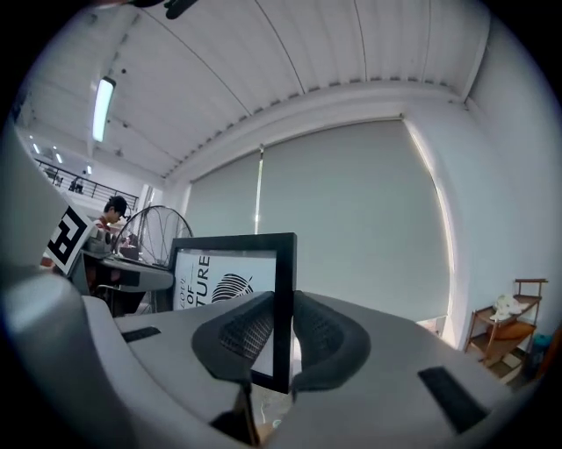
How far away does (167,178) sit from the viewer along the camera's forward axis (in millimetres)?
2829

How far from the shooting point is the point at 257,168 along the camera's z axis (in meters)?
1.785

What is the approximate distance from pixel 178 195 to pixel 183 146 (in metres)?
1.041

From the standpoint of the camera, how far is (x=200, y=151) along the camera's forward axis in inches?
83.67

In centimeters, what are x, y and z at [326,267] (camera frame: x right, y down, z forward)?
(40.3, 40.2, 114.2)

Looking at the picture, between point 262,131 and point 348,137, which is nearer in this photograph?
point 348,137

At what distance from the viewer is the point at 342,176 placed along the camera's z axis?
1.261 metres

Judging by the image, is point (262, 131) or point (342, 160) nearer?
point (342, 160)

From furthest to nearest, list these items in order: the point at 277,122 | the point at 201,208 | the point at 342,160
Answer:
the point at 201,208, the point at 277,122, the point at 342,160

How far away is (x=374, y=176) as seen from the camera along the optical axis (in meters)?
1.126

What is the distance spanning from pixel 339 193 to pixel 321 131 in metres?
0.941

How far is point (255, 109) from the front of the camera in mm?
1556

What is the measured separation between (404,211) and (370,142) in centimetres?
85.5

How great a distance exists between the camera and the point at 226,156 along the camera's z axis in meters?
2.043

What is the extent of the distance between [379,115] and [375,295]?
2.034 meters

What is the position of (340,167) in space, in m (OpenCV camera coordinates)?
(0.625, -0.607, 1.295)

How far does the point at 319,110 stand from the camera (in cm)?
131.8

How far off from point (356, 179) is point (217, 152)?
221.5 cm

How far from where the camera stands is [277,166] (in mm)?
1643

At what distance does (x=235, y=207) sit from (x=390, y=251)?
1.841 meters

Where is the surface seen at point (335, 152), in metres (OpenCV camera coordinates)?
(0.607, -0.818, 1.354)

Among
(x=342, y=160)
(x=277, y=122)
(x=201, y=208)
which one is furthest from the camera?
(x=201, y=208)
